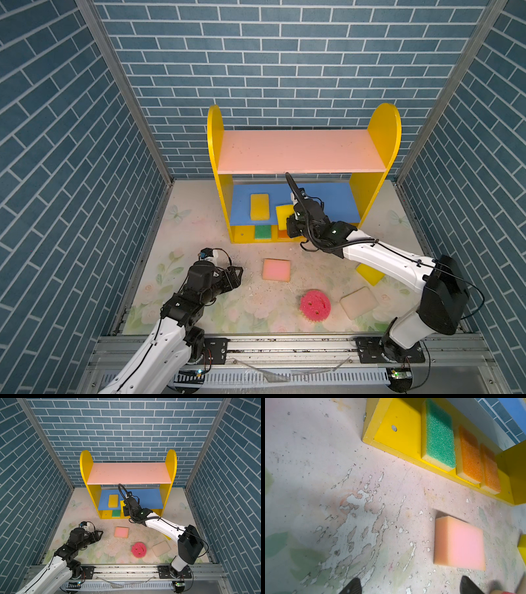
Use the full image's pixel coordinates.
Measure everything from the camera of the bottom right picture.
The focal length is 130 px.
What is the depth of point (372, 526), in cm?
16.9
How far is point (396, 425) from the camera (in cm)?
21.1
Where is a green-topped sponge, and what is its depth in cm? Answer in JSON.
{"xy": [438, 438], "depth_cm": 23.3}
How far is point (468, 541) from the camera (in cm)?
22.9
